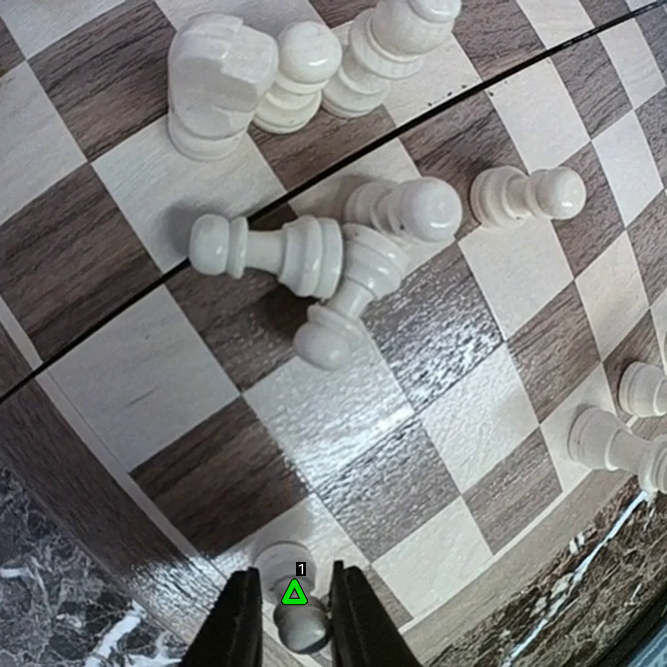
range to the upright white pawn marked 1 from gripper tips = 0.003 meters
